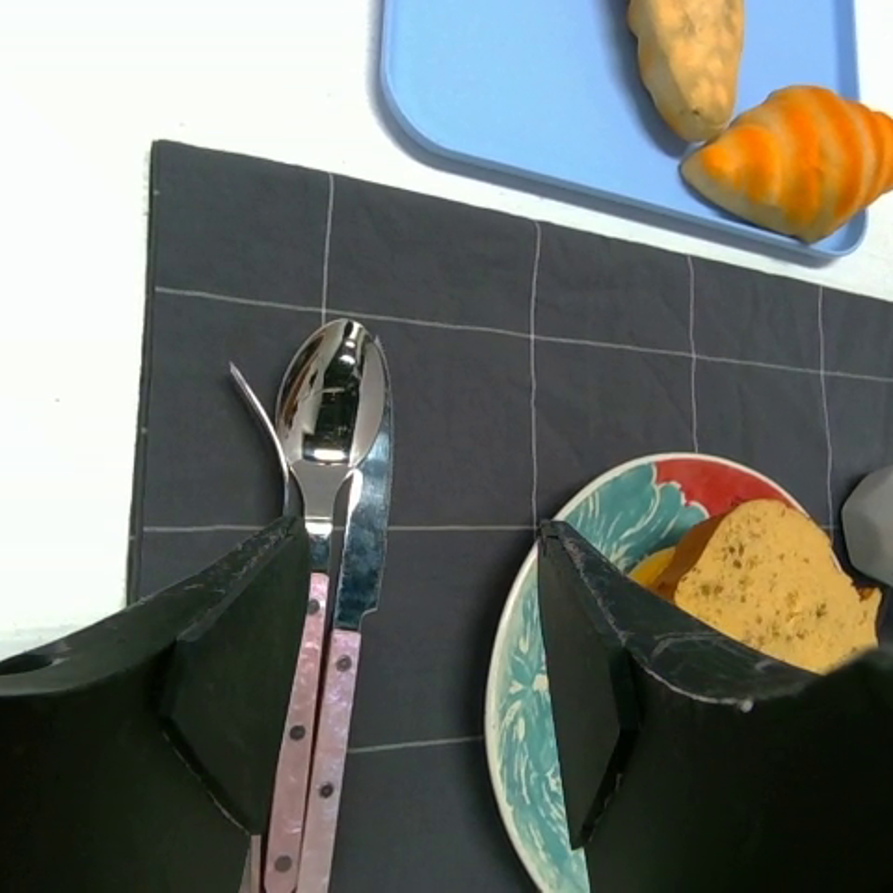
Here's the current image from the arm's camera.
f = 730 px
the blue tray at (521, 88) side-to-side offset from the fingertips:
Right 1.5 inches
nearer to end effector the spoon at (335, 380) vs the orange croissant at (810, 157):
The spoon
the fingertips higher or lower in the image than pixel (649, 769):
Higher
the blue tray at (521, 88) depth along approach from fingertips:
10.8 inches
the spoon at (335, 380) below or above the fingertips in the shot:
Above
